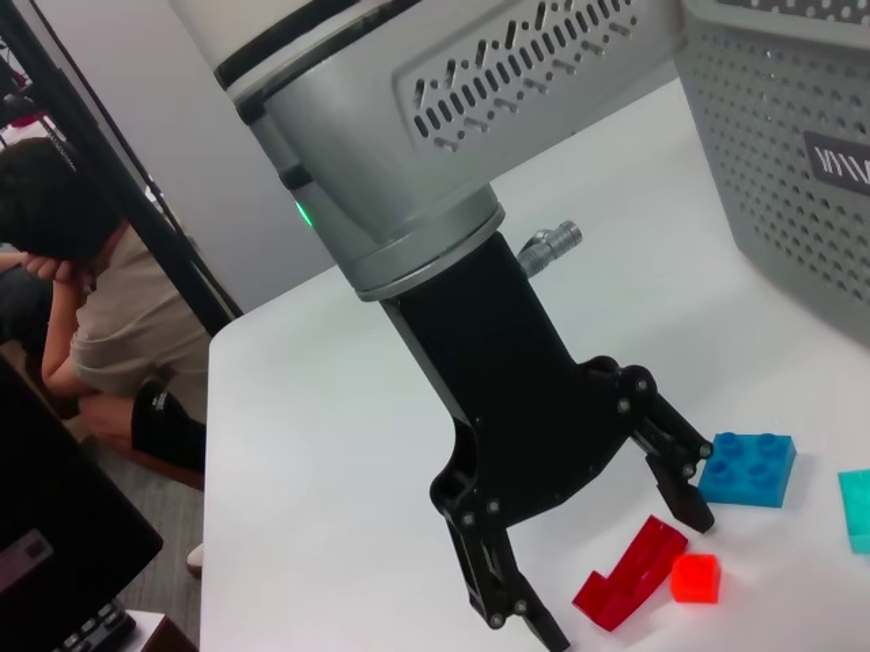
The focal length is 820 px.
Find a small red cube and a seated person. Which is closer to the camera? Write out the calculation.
Small red cube: at (693, 577), depth ≈ 31.0 cm
Seated person: at (95, 313), depth ≈ 135.8 cm
Compare the depths: 31.0 < 135.8
Answer: small red cube
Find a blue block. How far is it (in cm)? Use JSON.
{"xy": [746, 469], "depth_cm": 33.5}
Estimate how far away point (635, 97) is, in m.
0.827
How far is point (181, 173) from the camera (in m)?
0.809
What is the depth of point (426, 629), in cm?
35.6
